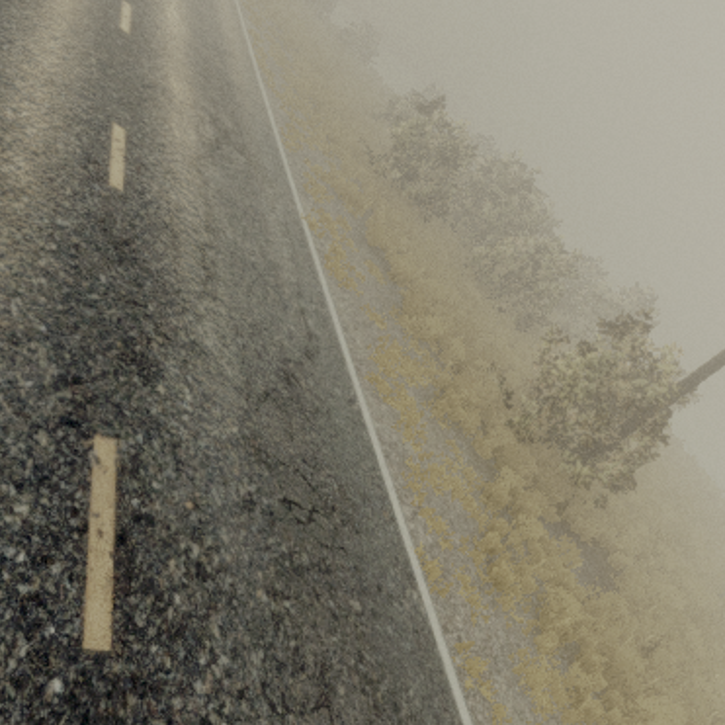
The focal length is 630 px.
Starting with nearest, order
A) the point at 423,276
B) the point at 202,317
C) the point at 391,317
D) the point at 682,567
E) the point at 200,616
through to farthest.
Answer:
the point at 200,616
the point at 202,317
the point at 391,317
the point at 682,567
the point at 423,276

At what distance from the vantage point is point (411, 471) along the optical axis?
8.86 meters

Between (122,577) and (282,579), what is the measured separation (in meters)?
1.43

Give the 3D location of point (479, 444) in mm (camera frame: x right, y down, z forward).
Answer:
(2108, 1460, 10796)

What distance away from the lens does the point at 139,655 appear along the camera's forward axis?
4181 millimetres

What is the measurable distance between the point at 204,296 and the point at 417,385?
448cm

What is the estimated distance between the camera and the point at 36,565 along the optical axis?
4186 millimetres

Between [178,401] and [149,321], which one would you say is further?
[149,321]

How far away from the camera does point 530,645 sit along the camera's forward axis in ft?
25.7

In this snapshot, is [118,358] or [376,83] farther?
[376,83]

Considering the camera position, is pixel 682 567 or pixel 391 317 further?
pixel 682 567

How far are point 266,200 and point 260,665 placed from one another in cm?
868

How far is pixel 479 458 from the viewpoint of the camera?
1088 centimetres

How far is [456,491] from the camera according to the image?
9143mm

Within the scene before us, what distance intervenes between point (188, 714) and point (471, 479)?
6540 mm

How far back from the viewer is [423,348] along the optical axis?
1267 centimetres

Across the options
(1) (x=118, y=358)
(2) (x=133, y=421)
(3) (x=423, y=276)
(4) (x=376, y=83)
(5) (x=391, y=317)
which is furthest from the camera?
(4) (x=376, y=83)

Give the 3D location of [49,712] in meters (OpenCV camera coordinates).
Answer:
(-1.72, 1.97, 3.64)

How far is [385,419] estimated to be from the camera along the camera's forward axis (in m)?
9.41

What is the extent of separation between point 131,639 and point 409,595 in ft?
10.5

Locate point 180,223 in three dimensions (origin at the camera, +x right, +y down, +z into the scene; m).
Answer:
(-2.33, -1.81, 8.68)

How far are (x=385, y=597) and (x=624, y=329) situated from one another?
26.4 ft
